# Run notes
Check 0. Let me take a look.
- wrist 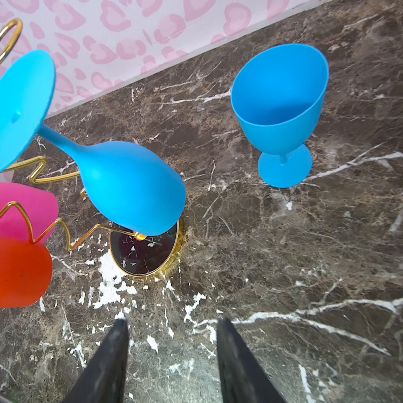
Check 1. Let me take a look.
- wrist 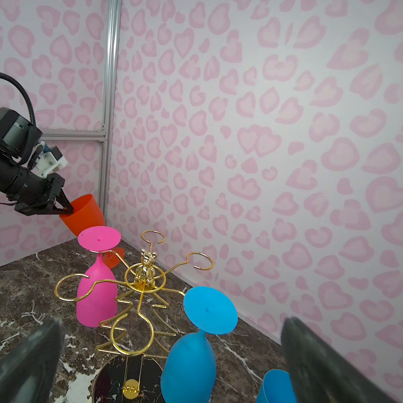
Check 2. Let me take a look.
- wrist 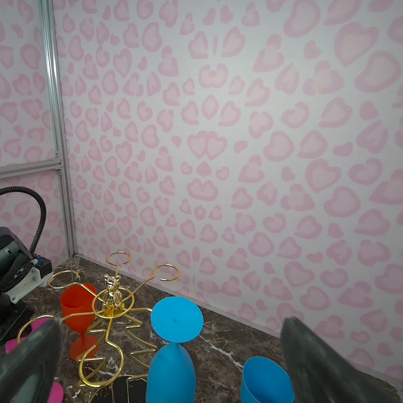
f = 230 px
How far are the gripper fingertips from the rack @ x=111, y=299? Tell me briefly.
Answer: Estimated at 29.8 centimetres.
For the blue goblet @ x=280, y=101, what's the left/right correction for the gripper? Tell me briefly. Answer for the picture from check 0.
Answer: That's 13.7 centimetres to the right.
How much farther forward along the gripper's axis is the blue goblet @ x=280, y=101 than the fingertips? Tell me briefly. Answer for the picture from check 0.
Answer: About 23.1 centimetres, forward only.
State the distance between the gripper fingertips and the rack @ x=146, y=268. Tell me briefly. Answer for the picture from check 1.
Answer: The rack @ x=146, y=268 is 27.0 centimetres away.
